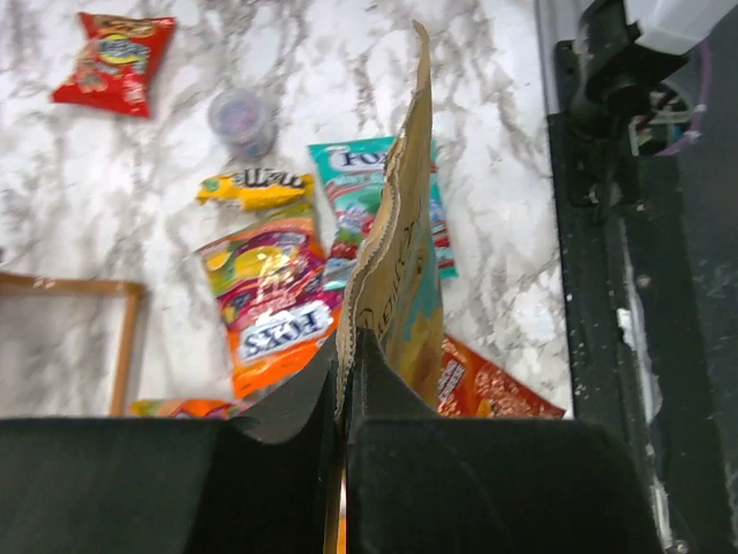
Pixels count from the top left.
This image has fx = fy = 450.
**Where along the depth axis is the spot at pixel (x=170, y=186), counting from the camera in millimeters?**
516

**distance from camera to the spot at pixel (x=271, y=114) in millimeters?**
527

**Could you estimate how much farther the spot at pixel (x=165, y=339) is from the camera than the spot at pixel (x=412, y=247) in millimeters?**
317

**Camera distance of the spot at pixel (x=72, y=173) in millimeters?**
529

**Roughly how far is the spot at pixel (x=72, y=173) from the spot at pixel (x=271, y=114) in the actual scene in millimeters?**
247

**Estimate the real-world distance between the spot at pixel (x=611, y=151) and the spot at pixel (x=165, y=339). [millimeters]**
507

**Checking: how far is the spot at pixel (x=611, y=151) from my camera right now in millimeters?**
466

